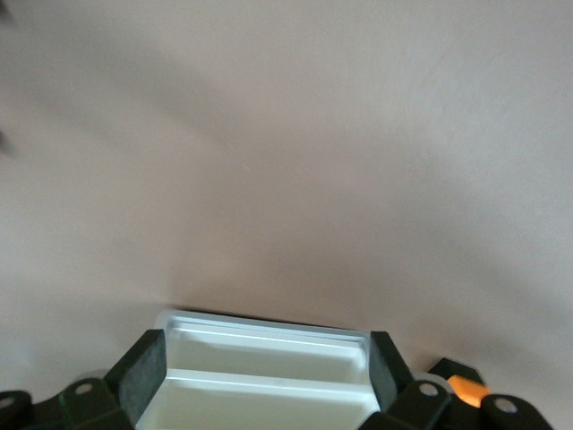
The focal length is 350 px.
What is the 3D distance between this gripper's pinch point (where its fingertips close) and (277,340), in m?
0.310

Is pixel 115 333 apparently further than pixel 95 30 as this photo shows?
Yes

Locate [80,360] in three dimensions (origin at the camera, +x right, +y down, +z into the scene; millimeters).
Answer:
(-304, 206, 500)

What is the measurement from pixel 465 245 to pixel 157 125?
1.231 ft

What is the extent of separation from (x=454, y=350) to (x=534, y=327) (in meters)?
0.118

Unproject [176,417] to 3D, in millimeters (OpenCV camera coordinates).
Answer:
(-133, 235, 408)

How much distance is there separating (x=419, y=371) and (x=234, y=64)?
20.17 inches

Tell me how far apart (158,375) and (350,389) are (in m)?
0.335

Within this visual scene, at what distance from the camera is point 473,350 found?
1.714 feet

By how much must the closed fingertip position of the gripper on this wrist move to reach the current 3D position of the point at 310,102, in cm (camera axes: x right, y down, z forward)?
(3.0, -17.3, 16.7)

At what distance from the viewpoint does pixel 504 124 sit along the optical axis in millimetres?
349

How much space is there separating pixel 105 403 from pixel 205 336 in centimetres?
36.8

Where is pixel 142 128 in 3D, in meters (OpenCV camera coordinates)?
(-0.143, -0.088, 0.337)

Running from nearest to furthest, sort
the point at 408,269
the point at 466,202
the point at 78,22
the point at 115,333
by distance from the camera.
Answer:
1. the point at 78,22
2. the point at 466,202
3. the point at 408,269
4. the point at 115,333

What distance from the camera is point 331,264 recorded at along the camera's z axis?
16.93 inches

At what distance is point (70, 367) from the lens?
507mm

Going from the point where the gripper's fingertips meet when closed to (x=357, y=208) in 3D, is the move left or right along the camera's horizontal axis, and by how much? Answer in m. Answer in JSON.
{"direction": "right", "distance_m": 0.087}

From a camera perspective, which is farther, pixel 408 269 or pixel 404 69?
pixel 408 269

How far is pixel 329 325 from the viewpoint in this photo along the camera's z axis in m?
0.485

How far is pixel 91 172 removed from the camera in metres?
0.358

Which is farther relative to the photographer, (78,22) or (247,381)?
(247,381)

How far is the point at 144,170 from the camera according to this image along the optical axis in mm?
359

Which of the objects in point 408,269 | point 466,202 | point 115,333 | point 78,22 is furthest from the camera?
point 115,333

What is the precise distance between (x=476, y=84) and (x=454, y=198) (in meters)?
0.122

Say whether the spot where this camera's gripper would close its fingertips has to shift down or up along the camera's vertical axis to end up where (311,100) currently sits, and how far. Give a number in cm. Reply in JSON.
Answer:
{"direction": "up", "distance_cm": 17.5}

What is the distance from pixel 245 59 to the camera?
310 millimetres

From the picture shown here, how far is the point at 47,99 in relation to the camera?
12.61 inches
